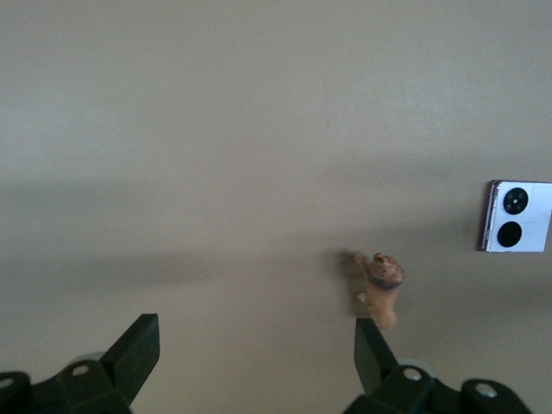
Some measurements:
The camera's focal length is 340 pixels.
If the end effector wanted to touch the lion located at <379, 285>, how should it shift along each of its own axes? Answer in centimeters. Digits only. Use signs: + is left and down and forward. (-11.8, 3.4, 18.9)
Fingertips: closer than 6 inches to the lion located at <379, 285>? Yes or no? No.
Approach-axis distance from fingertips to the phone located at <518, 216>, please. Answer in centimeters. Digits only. 23.1
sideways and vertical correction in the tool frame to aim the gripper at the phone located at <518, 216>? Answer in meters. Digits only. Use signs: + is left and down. (-0.293, -0.036)
